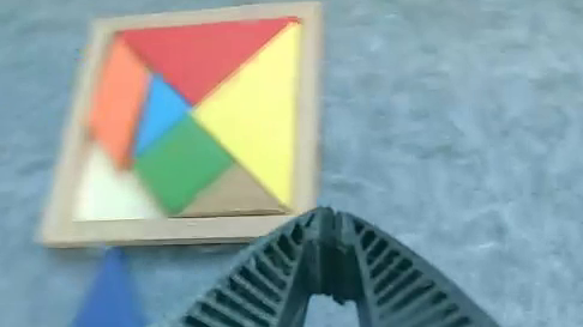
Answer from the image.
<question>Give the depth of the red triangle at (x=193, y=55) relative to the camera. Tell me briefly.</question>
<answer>Relative to the camera, the red triangle at (x=193, y=55) sits at a depth of 265 mm.</answer>
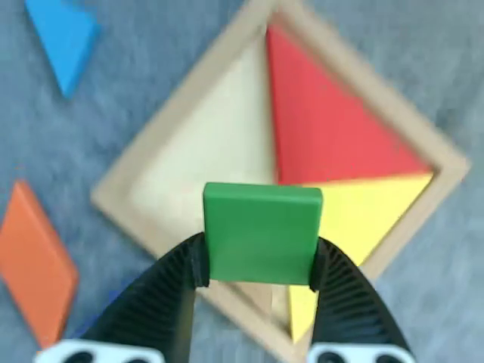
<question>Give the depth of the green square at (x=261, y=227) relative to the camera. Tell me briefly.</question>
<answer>Relative to the camera, the green square at (x=261, y=227) sits at a depth of 106 mm.</answer>
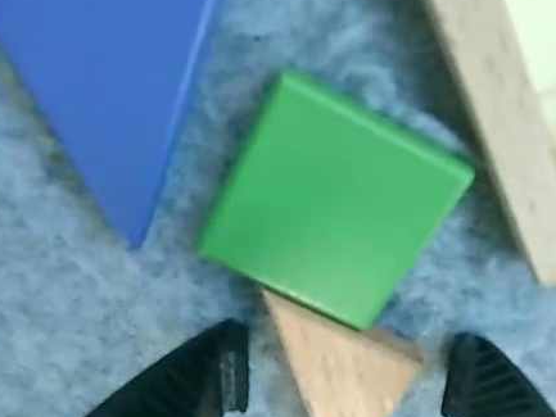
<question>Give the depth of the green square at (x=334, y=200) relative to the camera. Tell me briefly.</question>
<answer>Relative to the camera, the green square at (x=334, y=200) sits at a depth of 94 mm.</answer>
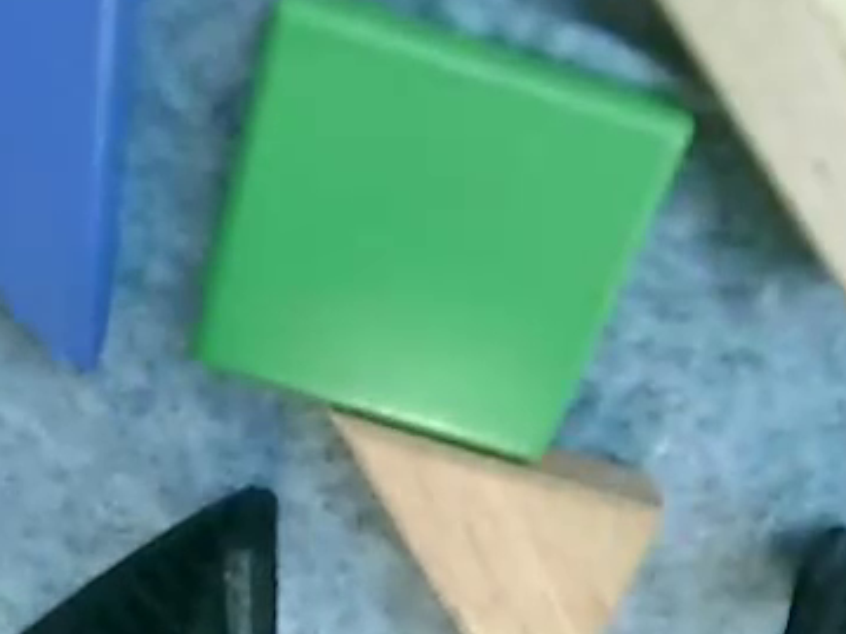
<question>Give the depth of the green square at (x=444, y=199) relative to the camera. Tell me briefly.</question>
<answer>Relative to the camera, the green square at (x=444, y=199) sits at a depth of 89 mm.</answer>
